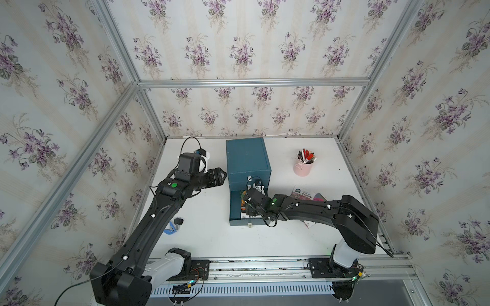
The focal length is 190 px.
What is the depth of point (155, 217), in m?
0.454
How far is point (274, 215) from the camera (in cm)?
61.2
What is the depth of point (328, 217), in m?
0.479
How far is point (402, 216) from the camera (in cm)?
79.3
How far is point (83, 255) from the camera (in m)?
0.660
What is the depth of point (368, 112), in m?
1.019
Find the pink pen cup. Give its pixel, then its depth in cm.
(302, 169), 97.3 cm
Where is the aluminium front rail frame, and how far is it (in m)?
(257, 277), 0.736 m
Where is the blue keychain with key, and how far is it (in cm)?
(178, 222), 84.3 cm
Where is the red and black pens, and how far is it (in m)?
(304, 155), 1.001 m
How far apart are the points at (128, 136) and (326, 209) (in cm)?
92.4
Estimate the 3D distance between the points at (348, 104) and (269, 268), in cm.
96.5
